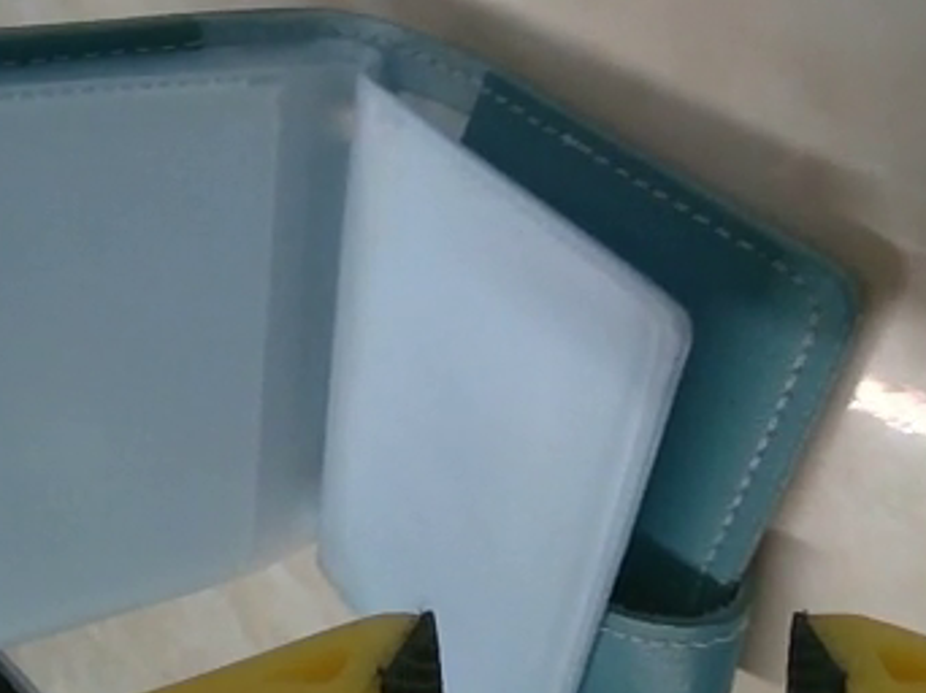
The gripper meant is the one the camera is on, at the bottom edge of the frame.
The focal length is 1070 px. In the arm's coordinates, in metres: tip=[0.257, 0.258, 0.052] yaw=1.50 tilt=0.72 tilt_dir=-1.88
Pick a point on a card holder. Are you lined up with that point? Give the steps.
Card holder: at (767, 307)
Going straight down, the gripper lands at: (850, 482)
Error right in the image ≈ -0.006 m
Error up in the image ≈ 0.023 m
Image right, in the arm's axes = (cos(yaw), sin(yaw)) = (cos(1.50), sin(1.50)) = (0.071, 0.997)
Image up, in the arm's axes = (-sin(yaw), cos(yaw)) = (-0.997, 0.071)
Move = error right × image right + error up × image up = -0.006 × (0.071, 0.997) + 0.023 × (-0.997, 0.071) = (-0.023, -0.004) m
Target = tip + move = (0.257, 0.258) + (-0.023, -0.004) = (0.234, 0.254) m
Distance to move = √((-0.023)² + (-0.004)²) = 0.023 m
Lined up (within 0.02 m)? 0.023 ≥ 0.02, so no
